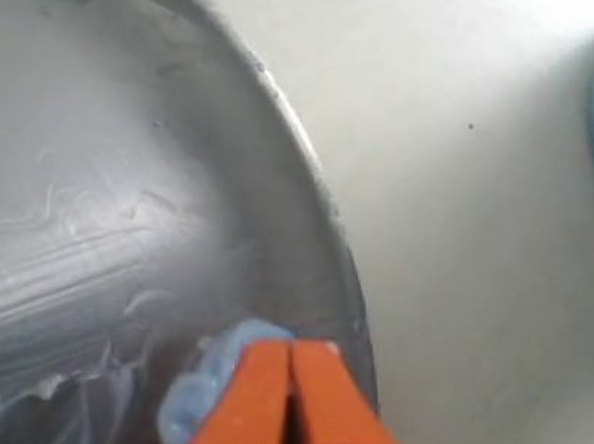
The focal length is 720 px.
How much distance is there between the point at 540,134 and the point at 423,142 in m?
0.04

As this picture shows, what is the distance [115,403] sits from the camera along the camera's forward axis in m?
0.15

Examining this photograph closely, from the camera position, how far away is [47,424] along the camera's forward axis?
14.9 centimetres

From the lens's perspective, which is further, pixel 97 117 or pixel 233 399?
pixel 97 117

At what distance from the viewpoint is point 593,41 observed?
22.1 centimetres

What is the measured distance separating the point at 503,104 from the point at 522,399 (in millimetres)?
81

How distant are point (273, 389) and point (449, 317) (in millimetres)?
99

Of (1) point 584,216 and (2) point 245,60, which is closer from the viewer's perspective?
(2) point 245,60

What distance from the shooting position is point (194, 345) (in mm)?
162

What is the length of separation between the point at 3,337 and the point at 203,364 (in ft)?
0.14

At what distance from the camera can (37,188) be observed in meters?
0.16

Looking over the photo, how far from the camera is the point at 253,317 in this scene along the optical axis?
166 millimetres

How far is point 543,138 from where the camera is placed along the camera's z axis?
0.21 m

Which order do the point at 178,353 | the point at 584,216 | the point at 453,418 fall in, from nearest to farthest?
the point at 178,353 → the point at 453,418 → the point at 584,216

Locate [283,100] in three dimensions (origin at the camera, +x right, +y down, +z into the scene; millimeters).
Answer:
(-3, -29, 168)

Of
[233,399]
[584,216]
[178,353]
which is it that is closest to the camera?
[233,399]

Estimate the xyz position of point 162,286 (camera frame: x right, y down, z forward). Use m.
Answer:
(-0.030, 0.014, 0.162)

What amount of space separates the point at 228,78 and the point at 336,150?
35 millimetres

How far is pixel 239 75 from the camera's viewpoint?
0.17 metres

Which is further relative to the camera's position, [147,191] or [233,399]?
[147,191]

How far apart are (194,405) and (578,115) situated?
139mm

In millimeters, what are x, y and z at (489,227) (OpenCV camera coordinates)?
(52, 2, 196)

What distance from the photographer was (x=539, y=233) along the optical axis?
0.20 m
